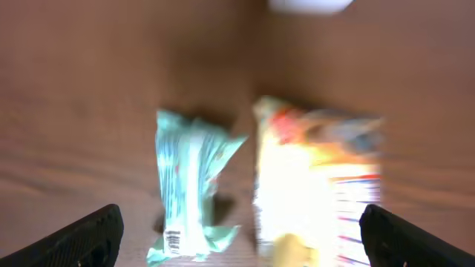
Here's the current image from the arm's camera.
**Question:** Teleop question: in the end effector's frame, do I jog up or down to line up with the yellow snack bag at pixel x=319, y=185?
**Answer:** down

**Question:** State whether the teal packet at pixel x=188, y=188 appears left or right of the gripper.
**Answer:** left

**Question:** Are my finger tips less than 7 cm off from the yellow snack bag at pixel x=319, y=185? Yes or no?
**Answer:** no

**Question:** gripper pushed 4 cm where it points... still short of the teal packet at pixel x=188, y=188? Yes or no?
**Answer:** yes

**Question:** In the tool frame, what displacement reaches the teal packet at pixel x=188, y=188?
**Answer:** left: 3.7 cm / down: 4.4 cm / forward: 7.4 cm

